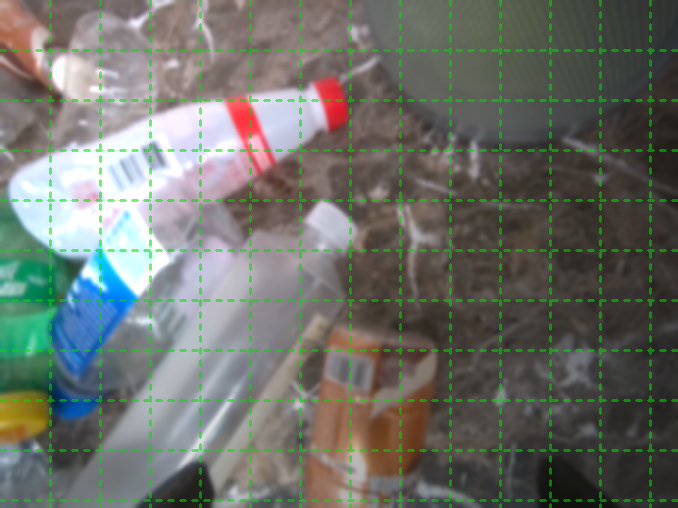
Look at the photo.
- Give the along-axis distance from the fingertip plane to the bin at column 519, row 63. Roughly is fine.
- 14 centimetres
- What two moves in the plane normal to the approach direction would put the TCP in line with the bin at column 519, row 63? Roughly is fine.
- Right by 8 centimetres / up by 10 centimetres
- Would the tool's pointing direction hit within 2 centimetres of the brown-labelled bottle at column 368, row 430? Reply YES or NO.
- NO
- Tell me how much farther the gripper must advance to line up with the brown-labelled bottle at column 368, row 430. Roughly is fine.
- 5 centimetres
